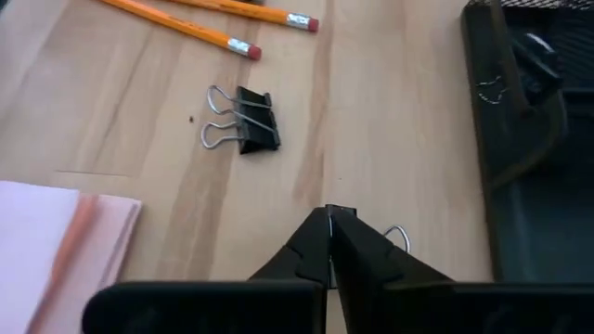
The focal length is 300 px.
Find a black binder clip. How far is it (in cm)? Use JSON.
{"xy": [254, 123], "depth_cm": 15.3}
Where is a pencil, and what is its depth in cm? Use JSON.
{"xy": [202, 32], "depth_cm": 18.7}
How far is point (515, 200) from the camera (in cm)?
14.1
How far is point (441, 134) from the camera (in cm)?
16.0
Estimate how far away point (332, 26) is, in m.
0.193
